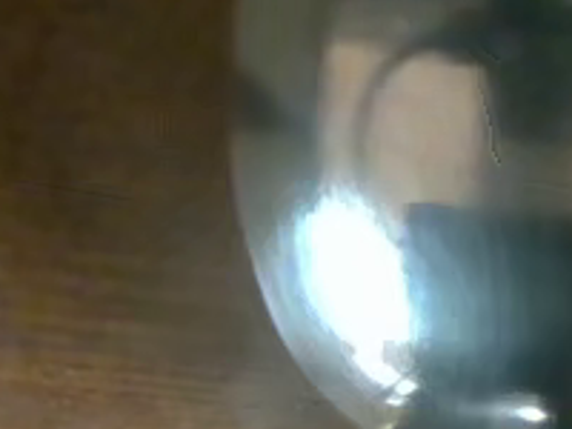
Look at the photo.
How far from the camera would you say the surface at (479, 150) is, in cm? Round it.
8 centimeters

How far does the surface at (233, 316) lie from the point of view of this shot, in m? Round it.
0.09 meters

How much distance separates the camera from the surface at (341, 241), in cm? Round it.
8 centimeters

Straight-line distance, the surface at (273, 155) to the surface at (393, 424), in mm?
29 millimeters

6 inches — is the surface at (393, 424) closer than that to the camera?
yes

